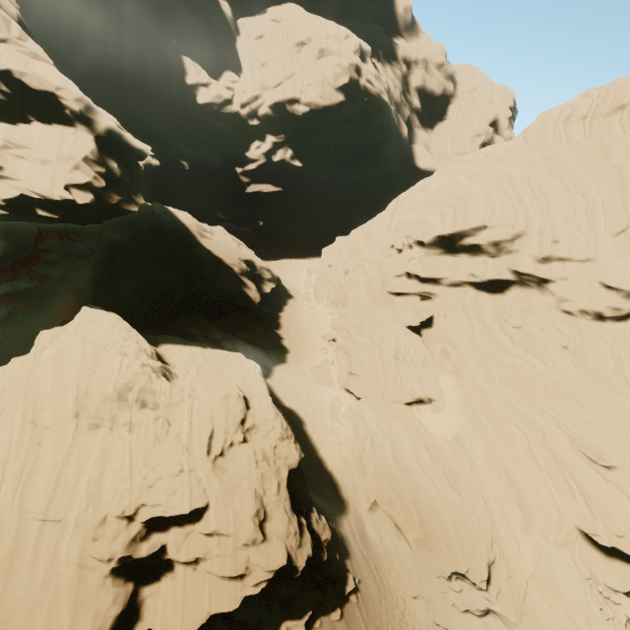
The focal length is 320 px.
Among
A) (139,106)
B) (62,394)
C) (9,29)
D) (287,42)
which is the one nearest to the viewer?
(62,394)

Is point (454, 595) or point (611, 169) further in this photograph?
point (611, 169)

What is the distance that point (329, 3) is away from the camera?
6838 cm

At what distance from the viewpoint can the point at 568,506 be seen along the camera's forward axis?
71.8 feet

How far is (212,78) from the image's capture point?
5709 cm

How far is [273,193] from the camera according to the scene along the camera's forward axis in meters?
64.5

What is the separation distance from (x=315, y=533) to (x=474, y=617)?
1265 centimetres

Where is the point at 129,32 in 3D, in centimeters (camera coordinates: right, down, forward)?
(-2953, -4488, 5012)

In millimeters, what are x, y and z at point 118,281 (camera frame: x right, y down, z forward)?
(-19249, -3329, 30875)

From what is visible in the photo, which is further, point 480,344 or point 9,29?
point 480,344

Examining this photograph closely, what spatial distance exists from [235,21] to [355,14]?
33.9 meters

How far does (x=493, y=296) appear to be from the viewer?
32.8m

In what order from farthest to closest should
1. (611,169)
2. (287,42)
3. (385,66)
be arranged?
(385,66)
(287,42)
(611,169)

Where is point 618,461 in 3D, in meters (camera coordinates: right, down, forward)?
(21.25, 10.23, 22.05)

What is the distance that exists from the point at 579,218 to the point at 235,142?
56376 mm

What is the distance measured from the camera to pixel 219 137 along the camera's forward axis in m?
60.2

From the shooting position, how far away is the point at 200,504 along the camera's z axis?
568 inches

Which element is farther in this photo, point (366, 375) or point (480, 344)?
point (480, 344)

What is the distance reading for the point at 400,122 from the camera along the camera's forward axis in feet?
247

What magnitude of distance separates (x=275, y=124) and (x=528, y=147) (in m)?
43.1

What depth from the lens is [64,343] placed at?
632 inches

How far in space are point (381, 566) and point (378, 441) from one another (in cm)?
804

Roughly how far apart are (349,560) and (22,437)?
19.7 m
